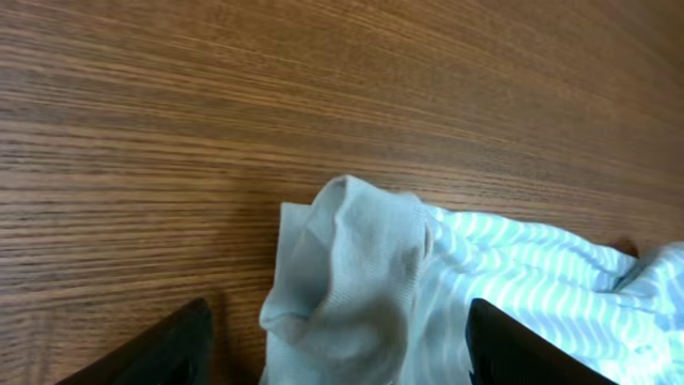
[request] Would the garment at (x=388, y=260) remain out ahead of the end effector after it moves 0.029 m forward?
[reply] no
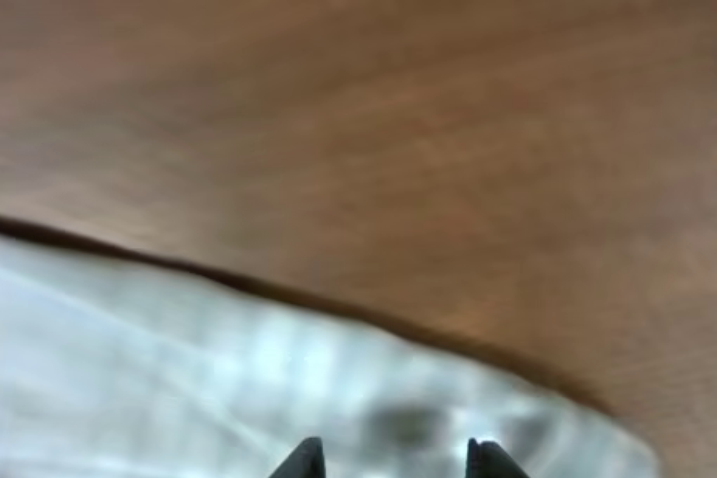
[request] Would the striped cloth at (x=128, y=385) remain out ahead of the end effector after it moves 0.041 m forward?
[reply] no
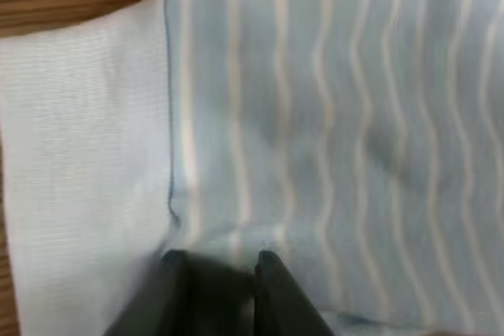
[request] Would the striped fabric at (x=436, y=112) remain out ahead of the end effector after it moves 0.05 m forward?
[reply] no
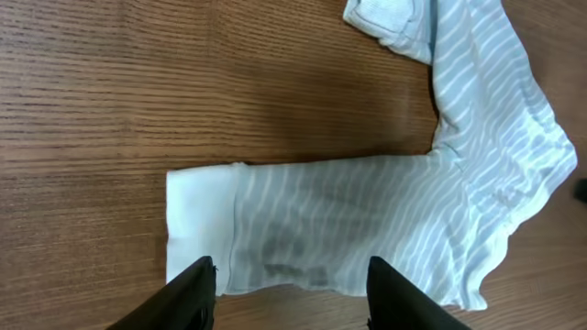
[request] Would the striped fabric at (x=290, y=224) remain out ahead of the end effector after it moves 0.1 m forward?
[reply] no
